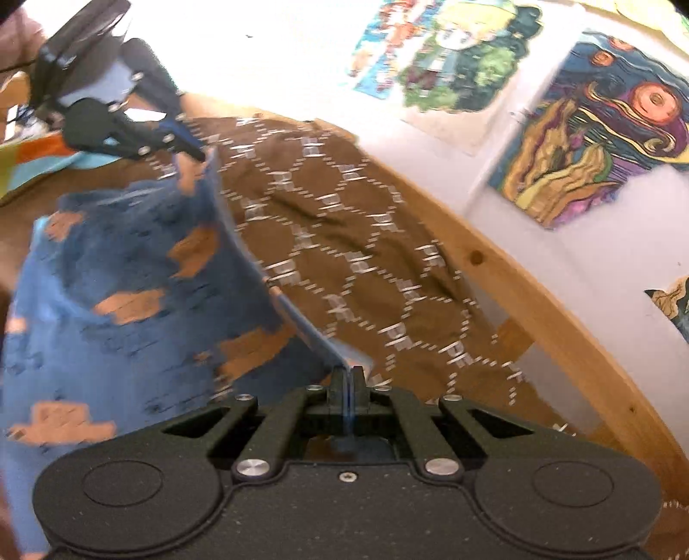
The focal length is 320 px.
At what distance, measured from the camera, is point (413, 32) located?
545mm

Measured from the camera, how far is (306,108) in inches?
32.68

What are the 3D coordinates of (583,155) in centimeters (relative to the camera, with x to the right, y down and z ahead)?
(34.2, -20.7, 34.3)

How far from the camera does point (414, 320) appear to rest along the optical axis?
0.376 metres

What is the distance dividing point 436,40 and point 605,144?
0.422m

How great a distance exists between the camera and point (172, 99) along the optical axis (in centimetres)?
22.0

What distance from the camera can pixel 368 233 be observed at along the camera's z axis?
1.318 ft

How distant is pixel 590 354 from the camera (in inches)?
11.94

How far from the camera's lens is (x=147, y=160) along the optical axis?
1.088 feet

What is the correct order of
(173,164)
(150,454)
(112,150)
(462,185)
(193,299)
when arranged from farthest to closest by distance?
(462,185) → (173,164) → (193,299) → (112,150) → (150,454)

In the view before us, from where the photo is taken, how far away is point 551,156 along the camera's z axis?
382 millimetres

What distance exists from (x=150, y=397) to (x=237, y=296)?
0.135 m

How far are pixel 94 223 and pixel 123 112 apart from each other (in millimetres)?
152

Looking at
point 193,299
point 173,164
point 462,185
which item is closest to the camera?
point 193,299

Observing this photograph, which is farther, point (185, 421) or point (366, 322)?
point (366, 322)

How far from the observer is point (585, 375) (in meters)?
0.306

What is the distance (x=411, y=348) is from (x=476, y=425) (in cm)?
29.1

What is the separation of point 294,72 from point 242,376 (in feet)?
3.445

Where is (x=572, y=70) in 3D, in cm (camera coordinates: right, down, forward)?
(35.9, -36.5, 32.4)

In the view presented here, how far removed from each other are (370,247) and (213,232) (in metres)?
0.191

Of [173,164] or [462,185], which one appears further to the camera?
[462,185]

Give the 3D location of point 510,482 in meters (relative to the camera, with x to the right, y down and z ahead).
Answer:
(0.030, 0.035, 0.047)

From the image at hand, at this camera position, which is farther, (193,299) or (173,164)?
(173,164)
